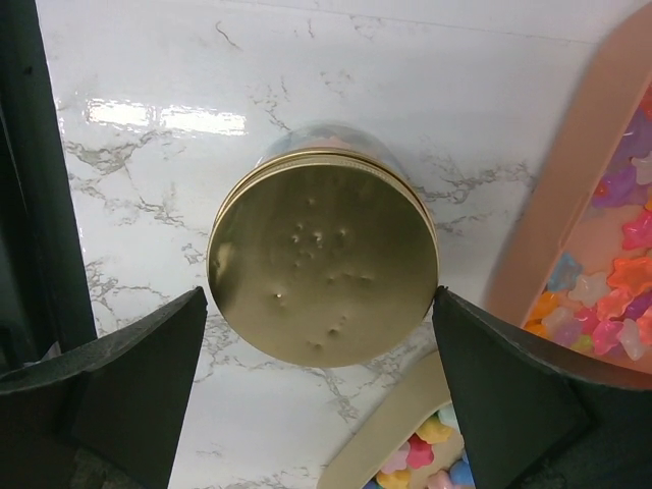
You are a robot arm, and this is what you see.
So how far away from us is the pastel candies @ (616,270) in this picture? 20.8cm
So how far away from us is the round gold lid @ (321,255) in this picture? 13.7cm
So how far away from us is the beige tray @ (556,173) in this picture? 17.6cm
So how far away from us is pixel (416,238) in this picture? 13.4cm
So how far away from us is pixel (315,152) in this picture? 13.4cm
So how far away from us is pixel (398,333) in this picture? 15.0cm
